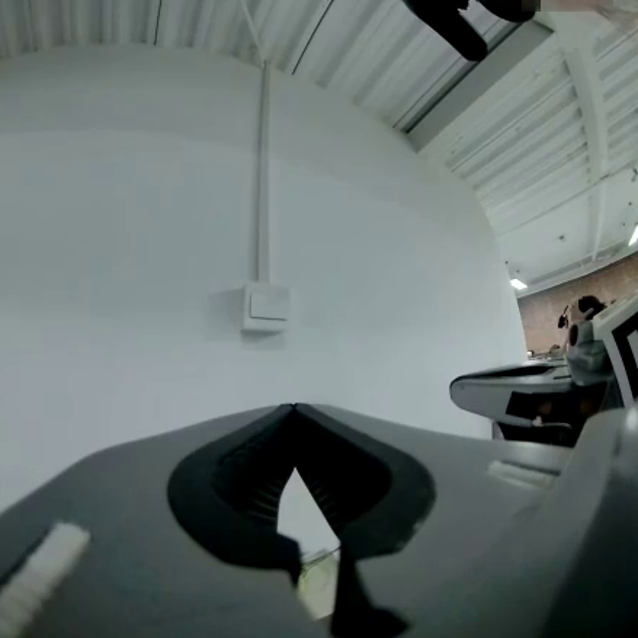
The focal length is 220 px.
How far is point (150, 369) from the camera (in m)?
0.309
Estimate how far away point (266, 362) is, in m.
0.396
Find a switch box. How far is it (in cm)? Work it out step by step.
Position in the image: (265, 314)
Opposite edges: (266, 284), (266, 332)
Apparent size = 332 - 284 = 48 px
True size ≈ 8.6 cm
Distance = focal length * true size / apparent size = 220 * 8.6 / 48 = 39.4 cm
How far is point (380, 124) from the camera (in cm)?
102.3
